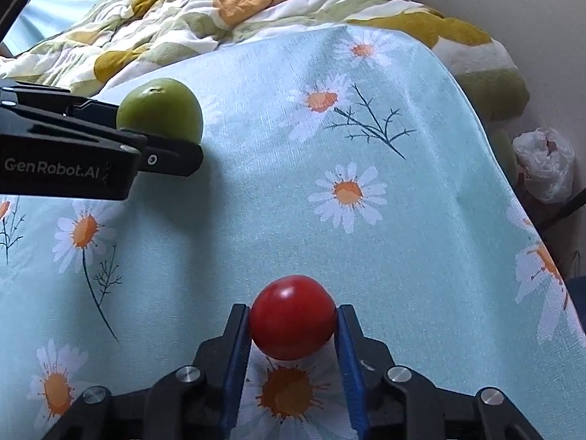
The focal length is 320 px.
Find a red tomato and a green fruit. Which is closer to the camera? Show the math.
Red tomato: at (293, 317), depth ≈ 10.7 cm
Green fruit: at (162, 106), depth ≈ 14.3 cm
Compare the depths: 10.7 < 14.3
Closer: red tomato
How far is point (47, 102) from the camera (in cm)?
12.2
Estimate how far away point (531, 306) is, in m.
0.089
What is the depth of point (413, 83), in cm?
18.4
